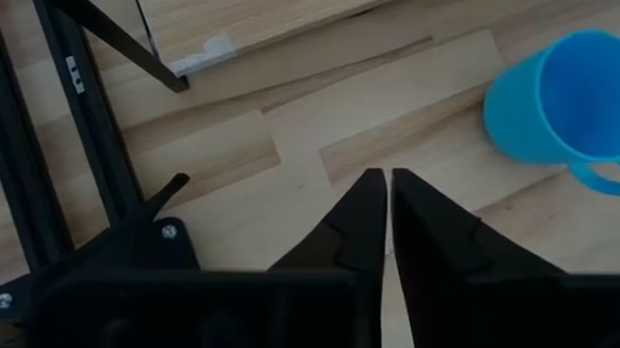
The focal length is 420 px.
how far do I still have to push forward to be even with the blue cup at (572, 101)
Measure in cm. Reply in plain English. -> The forward offset of the blue cup at (572, 101) from the gripper's fingertips along the tool axis is 22.3 centimeters.
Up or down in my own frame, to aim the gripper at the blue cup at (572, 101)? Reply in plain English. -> In the end effector's frame, the vertical direction toward the blue cup at (572, 101) is down.
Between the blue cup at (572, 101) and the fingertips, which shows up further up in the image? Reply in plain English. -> In the image, the blue cup at (572, 101) appears further up.
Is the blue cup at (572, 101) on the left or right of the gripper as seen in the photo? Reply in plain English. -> Measured against the claw, the blue cup at (572, 101) lies right.
